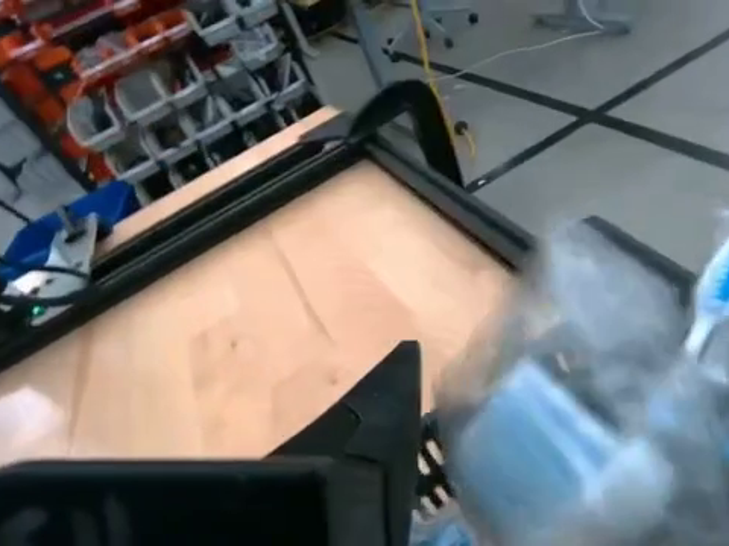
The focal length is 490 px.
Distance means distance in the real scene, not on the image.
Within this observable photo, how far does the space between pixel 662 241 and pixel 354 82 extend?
2.205 m

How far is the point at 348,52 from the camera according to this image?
3.543 m

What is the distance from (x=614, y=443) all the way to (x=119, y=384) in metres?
0.381

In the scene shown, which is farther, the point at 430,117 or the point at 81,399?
the point at 430,117

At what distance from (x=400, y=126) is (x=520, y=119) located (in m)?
1.810

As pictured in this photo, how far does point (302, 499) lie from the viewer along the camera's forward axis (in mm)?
36

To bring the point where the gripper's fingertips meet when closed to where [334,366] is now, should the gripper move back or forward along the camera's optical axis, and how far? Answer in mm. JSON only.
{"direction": "forward", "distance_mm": 190}

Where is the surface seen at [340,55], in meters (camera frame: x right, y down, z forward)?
(-0.161, -1.561, 3.556)

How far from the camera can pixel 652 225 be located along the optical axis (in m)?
1.354

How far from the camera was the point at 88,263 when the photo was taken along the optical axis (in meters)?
0.495

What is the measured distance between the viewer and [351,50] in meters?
3.558

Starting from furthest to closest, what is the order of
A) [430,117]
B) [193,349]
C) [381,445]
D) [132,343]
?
[430,117], [132,343], [193,349], [381,445]

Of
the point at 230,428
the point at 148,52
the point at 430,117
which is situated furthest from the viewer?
the point at 148,52

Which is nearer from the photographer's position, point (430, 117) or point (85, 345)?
point (85, 345)

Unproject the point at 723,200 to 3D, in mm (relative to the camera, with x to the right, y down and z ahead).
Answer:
(1024, -206, 1311)

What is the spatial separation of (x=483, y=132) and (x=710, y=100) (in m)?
0.861

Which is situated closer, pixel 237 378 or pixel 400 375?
pixel 400 375

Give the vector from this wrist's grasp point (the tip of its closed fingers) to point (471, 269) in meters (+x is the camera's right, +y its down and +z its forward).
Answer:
(0.048, -0.022, 0.202)

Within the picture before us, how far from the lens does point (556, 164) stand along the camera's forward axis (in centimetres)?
174.5

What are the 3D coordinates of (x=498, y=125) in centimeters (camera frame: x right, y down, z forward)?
(59.5, -65.3, 212.9)

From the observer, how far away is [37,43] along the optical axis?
5.951 feet

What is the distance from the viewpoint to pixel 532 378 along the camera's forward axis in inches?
3.23

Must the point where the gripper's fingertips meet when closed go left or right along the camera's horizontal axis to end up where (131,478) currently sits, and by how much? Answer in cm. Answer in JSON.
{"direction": "left", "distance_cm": 3.7}

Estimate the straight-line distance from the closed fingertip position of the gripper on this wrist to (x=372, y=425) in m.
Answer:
0.045

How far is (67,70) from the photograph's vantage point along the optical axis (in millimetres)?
1873

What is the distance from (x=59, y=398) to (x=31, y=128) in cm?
216.5

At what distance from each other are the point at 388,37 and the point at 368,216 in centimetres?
331.1
